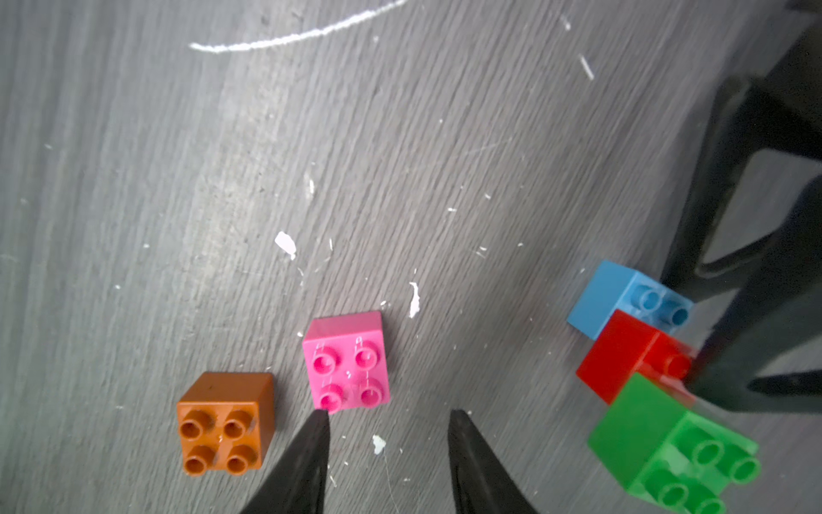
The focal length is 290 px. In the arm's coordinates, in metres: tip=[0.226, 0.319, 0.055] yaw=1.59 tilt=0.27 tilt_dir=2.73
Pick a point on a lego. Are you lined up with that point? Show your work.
Lego: at (345, 360)
Where the gripper would land: (391, 354)
Gap right in the image ≈ -0.019 m
Gap up in the image ≈ 0.009 m (measured parallel to the ground, though from here the point appears below the landing spot)
Image right, in the arm's axes = (cos(yaw), sin(yaw)) = (cos(1.59), sin(1.59)) = (-0.019, 1.000)
Image up, in the arm's axes = (-sin(yaw), cos(yaw)) = (-1.000, -0.019)
Move = gap right × image right + gap up × image up = -0.019 × (-0.019, 1.000) + 0.009 × (-1.000, -0.019) = (-0.009, -0.019) m
Goal = tip + move = (0.226, 0.319) + (-0.009, -0.019) = (0.217, 0.300) m
Distance to move = √((-0.009)² + (-0.019)²) = 0.021 m
Lined up (within 0.02 m)? 0.021 ≥ 0.02, so no
